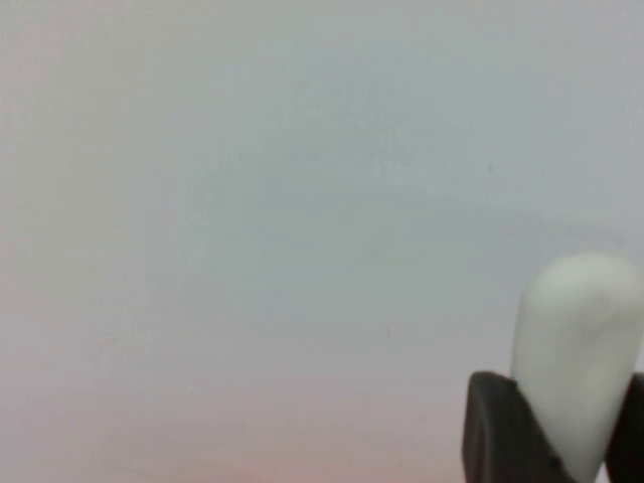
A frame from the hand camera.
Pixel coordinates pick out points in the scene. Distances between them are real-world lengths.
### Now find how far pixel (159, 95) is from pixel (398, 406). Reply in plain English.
Looks like 8.4 inches.

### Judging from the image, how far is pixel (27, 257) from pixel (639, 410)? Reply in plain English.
About 14.9 inches apart.

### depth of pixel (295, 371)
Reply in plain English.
13.9 inches.

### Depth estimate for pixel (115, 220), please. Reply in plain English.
Estimated at 14.1 inches.

